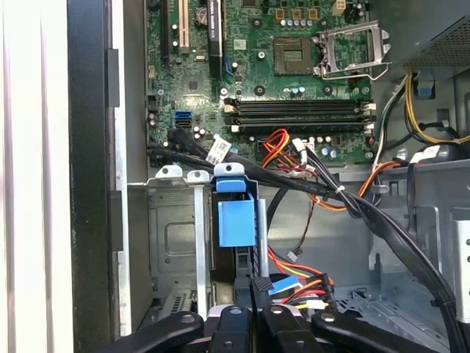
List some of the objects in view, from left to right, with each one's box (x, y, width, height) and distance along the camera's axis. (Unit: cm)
green motherboard: [146, 0, 227, 165], 31.7 cm
black cable bundle: [148, 129, 191, 70], 24.5 cm
black RAM slot: [160, 0, 10, 68], 30.2 cm
blue plastic latch: [216, 176, 31, 17], 16.4 cm
blue plastic latch: [218, 199, 38, 48], 16.9 cm
black RAM slot: [225, 99, 139, 18], 30.8 cm
black RAM slot: [225, 116, 150, 19], 28.3 cm
black cable bundle: [308, 150, 162, 202], 23.2 cm
metal CPU socket bracket: [313, 21, 78, 60], 31.7 cm
yellow wire: [405, 74, 65, 69], 30.1 cm
blue plastic latch: [416, 69, 19, 30], 33.7 cm

